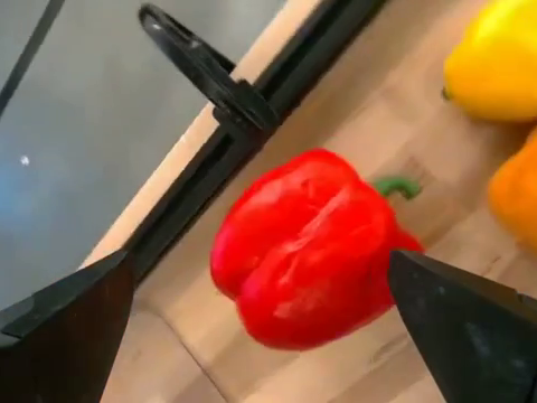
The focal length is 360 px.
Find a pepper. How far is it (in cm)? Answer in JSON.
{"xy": [301, 252], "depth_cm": 13.3}
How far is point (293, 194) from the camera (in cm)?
13.9
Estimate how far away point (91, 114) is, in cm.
132.3
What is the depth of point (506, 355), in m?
0.067
